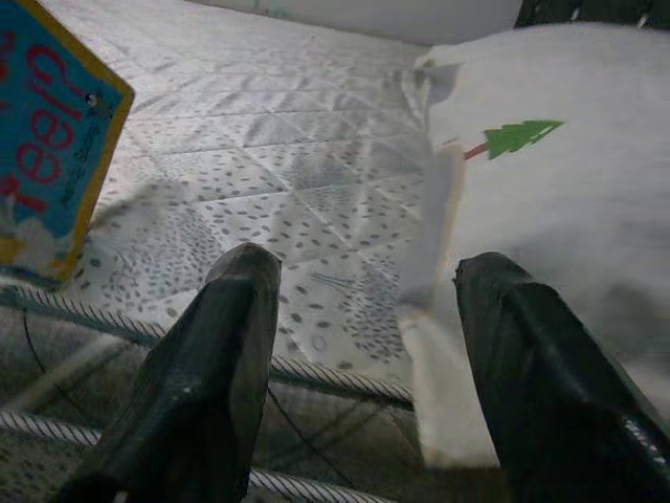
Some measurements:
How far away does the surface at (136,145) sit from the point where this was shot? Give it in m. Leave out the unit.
0.440
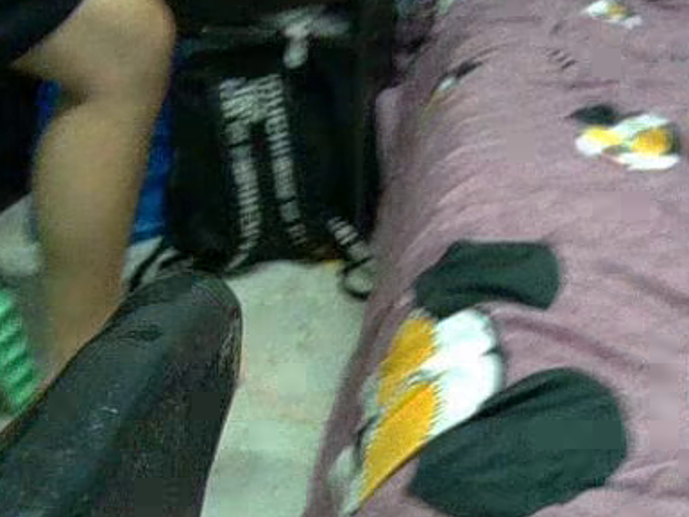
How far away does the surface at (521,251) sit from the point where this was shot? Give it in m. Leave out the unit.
0.462
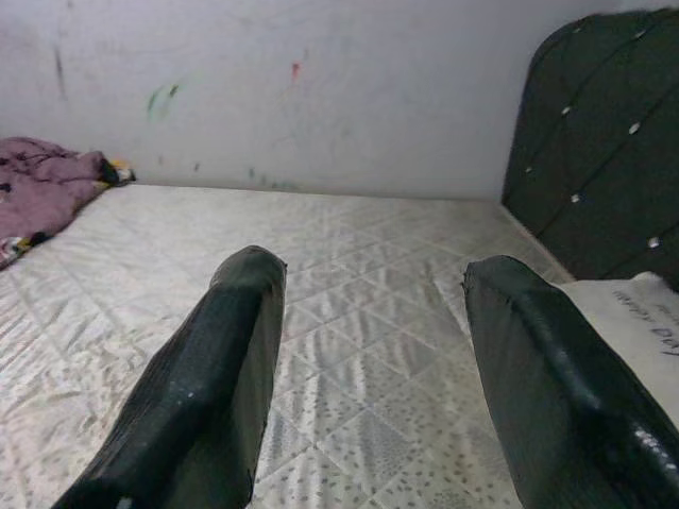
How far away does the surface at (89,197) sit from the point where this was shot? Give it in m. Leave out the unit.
1.296
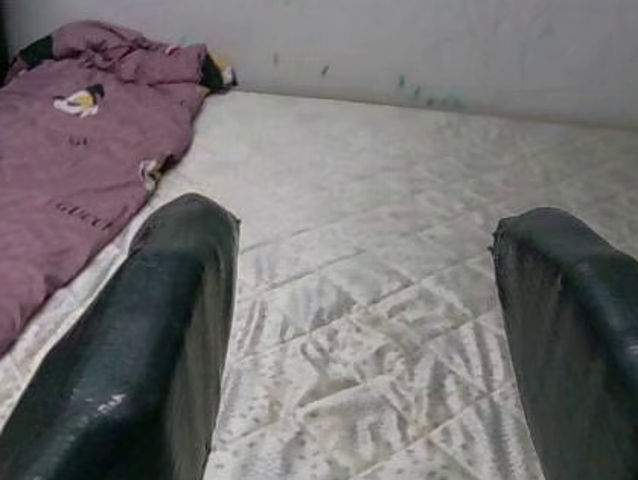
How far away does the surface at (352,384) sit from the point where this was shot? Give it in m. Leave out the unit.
0.682
